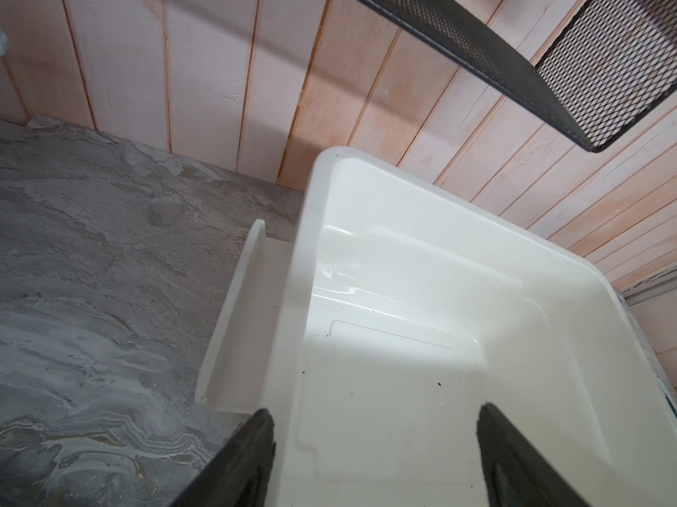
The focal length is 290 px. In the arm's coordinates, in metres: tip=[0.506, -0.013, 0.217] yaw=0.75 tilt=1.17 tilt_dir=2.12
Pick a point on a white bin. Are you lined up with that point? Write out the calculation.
White bin: pixel (428, 313)
Spot straight below the gripper: (264, 469)
Gap right in the image ~ 0.162 m
Gap up in the image ~ 0.153 m
Image right, in the arm's axes = (cos(yaw), sin(yaw)) = (cos(0.75), sin(0.75)) = (0.732, 0.682)
Image up, in the arm's axes = (-sin(yaw), cos(yaw)) = (-0.682, 0.732)
Move = gap right * image right + gap up * image up = 0.162 * (0.732, 0.682) + 0.153 * (-0.682, 0.732) = (0.014, 0.222) m
New position = tip + move = (0.506, -0.013) + (0.014, 0.222) = (0.520, 0.209) m
Distance to move = sqrt(0.014**2 + 0.222**2) = 0.222 m
Lined up (within 0.02 m)? 0.222 >= 0.02, so no
